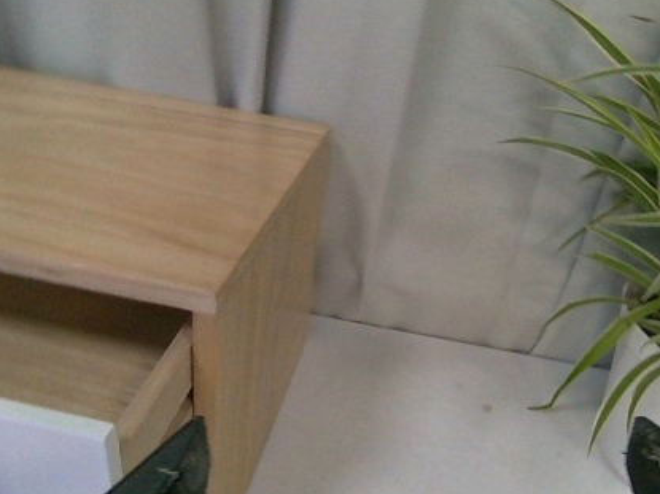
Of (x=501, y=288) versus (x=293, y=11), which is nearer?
(x=293, y=11)

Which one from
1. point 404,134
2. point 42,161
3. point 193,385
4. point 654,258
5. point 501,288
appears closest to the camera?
point 193,385

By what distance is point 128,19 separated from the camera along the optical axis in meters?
0.508

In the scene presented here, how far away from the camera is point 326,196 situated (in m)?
0.557

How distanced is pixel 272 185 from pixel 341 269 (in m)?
0.214

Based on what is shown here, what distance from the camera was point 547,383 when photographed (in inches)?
23.03

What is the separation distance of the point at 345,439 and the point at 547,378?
21.8cm

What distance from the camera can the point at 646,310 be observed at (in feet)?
1.464

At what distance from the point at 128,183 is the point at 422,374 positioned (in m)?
0.327

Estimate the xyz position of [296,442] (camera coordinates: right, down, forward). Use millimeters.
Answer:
(-26, 154, 491)

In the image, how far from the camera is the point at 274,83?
0.515 metres

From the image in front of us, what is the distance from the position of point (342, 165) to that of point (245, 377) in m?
0.234

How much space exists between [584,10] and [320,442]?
38.0 centimetres

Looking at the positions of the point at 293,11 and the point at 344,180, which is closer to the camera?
the point at 293,11

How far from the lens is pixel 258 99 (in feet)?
1.696

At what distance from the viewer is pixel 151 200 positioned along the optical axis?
1.167 ft

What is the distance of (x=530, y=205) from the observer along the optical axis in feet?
1.767

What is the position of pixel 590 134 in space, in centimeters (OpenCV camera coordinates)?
(20.6, -8.9, 49.7)

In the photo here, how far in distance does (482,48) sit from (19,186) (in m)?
0.337

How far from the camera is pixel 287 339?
1.589ft

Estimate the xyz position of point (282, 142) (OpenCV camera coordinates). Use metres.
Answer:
(-0.034, -0.076, 0.469)

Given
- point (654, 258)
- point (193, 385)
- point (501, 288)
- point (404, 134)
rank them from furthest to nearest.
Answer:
point (501, 288)
point (404, 134)
point (654, 258)
point (193, 385)

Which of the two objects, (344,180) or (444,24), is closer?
(444,24)
